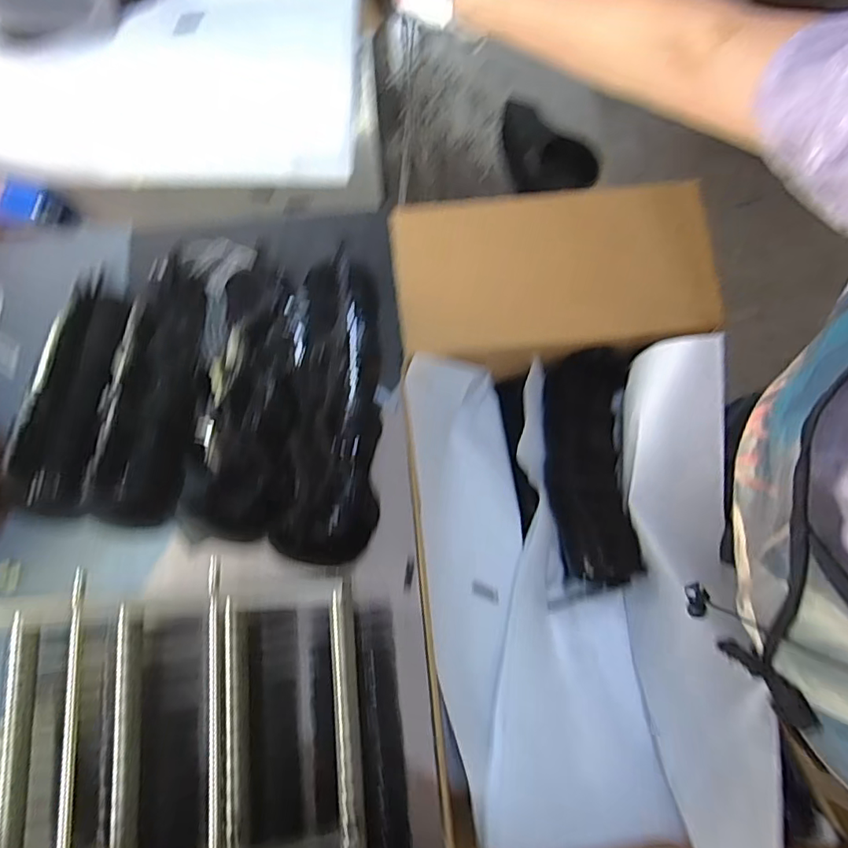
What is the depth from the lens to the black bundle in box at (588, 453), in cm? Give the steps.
Edges: (585, 349), (597, 587)
Physical span parallel to the image plane ≈ 22.9 cm
Apparent span = sqrt((597 - 585)^2 + (587 - 349)^2) = 238 px
Focal length ≈ 520 px
Depth = focal length * physical span / apparent span = 520 * 22.9 / 238 = 50.0 cm
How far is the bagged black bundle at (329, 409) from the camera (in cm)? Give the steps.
Edges: (358, 262), (317, 565)
Physical span parallel to the image plane ≈ 26.0 cm
Apparent span = sqrt((358 - 317)^2 + (565 - 262)^2) = 306 px
Depth = focal length * physical span / apparent span = 520 * 26.0 / 306 = 44.2 cm
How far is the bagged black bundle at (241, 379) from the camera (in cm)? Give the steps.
Edges: (276, 263), (228, 539)
Physical span parallel to the image plane ≈ 23.8 cm
Apparent span = sqrt((276 - 228)^2 + (539 - 263)^2) = 280 px
Depth = focal length * physical span / apparent span = 520 * 23.8 / 280 = 44.2 cm
